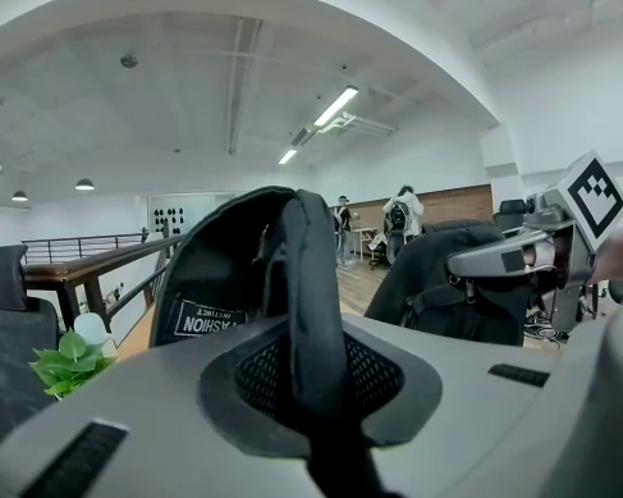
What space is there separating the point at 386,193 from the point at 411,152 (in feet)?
3.538

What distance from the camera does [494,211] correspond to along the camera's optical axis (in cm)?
208.3

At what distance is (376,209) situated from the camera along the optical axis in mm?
4508

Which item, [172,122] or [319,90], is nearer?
[319,90]

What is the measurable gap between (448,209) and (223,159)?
6280 mm

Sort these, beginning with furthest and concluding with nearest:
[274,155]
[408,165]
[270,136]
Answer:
[274,155] → [270,136] → [408,165]

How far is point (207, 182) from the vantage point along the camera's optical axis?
539.9 cm

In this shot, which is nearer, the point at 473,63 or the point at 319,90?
the point at 473,63

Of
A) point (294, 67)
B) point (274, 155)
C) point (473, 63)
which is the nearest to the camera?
point (473, 63)

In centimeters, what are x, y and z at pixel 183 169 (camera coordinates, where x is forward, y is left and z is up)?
(501.3, 397.8, 230.6)

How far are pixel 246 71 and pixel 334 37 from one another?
2.265 meters

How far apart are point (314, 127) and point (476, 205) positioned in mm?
3284

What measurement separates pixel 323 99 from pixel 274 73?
1.180 metres

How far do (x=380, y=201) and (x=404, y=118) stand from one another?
1.965m

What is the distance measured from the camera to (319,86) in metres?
2.751

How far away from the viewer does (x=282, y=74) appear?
2412 millimetres

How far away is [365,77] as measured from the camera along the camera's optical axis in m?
2.396

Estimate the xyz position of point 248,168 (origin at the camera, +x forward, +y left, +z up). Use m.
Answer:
(5.828, 2.096, 2.603)

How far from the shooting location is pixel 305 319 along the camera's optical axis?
0.082 m

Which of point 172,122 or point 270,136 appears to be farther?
point 270,136

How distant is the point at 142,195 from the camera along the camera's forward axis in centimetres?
452.3

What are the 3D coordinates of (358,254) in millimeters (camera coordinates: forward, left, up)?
(5261, -1302, -159)

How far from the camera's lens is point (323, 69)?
77.67 inches
